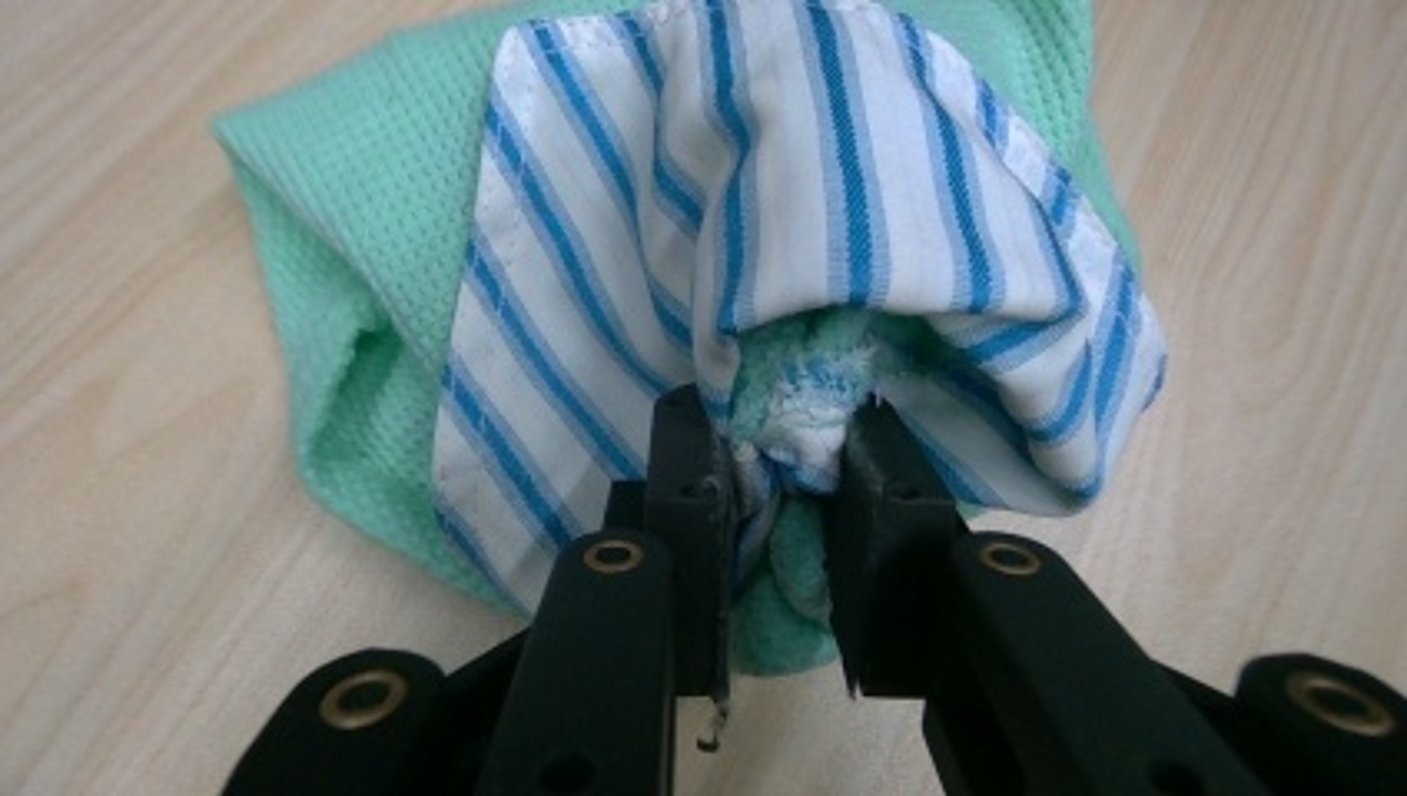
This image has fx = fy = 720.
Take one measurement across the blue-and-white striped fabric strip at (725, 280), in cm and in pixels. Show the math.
Actual span: about 9.1 cm
Edges: (453, 329), (1094, 214)
Span in the image = sqrt((1094 - 453)^2 + (329 - 214)^2) = 651 px
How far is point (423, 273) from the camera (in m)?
0.111
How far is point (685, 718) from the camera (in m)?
0.117
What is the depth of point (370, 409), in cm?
11.2
